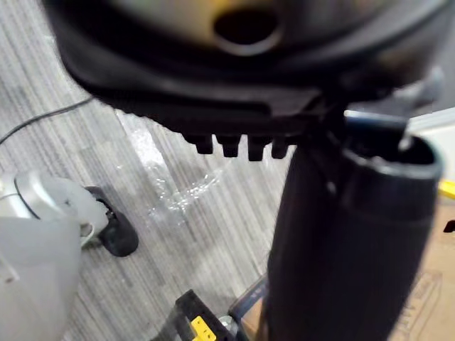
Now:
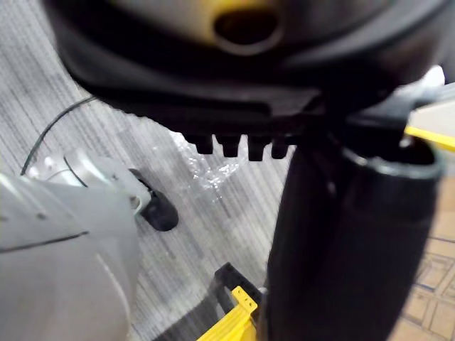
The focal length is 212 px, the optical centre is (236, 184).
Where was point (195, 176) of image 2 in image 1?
[161, 197]
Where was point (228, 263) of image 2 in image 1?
[191, 291]
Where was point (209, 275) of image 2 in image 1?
[169, 304]
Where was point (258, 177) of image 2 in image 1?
[227, 200]
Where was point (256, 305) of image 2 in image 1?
[215, 337]
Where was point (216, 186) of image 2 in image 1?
[183, 208]
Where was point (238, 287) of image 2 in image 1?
[198, 317]
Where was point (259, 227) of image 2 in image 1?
[226, 251]
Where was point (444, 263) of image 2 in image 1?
hidden
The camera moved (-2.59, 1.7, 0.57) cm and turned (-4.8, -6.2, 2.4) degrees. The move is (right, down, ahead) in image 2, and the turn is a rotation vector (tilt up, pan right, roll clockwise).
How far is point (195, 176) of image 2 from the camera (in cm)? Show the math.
Same point in image 1: (161, 197)
Lens distortion: small
With the camera's turn undone = (161, 197) rotated by (4.8, 6.2, -2.4) degrees = (186, 182)
Disparity in x = 186 - 195 = -9 px, too small to triangulate
Depth ≈ 61.7 cm
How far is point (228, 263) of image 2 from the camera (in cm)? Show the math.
Same point in image 1: (191, 291)
Lens distortion: small
With the camera's turn undone = (191, 291) rotated by (4.8, 6.2, -2.4) degrees = (220, 269)
Disparity in x = 220 - 228 = -8 px, too small to triangulate
Depth ≈ 66.4 cm
